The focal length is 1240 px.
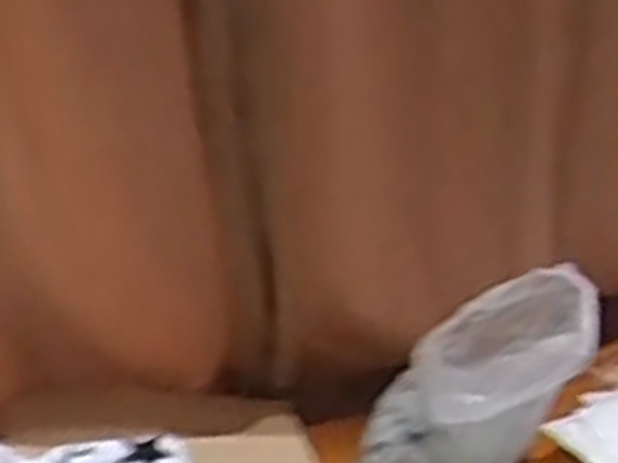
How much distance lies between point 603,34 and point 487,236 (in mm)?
256

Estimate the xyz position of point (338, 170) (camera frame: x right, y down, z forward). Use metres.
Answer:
(0.028, -0.059, 1.198)

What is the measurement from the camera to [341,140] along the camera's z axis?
1191 mm

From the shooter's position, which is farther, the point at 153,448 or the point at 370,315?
the point at 370,315

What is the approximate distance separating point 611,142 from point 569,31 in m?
0.208

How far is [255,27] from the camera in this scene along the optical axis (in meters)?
1.085

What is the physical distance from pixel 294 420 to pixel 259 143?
0.348m

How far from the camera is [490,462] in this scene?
3.962 feet

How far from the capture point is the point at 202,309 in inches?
49.44

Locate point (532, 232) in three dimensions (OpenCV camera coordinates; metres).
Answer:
(0.224, 0.001, 1.247)

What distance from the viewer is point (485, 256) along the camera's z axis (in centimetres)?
124.7

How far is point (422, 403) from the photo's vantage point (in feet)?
3.949

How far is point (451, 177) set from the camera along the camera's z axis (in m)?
1.212

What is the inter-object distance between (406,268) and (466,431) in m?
0.180

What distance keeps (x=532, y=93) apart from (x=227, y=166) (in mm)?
297

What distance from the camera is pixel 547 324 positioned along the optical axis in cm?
118.2

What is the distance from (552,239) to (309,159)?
269 millimetres

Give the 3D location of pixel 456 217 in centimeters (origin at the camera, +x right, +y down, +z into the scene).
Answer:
(14.7, -1.4, 123.5)

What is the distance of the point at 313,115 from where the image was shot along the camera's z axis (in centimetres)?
115.8
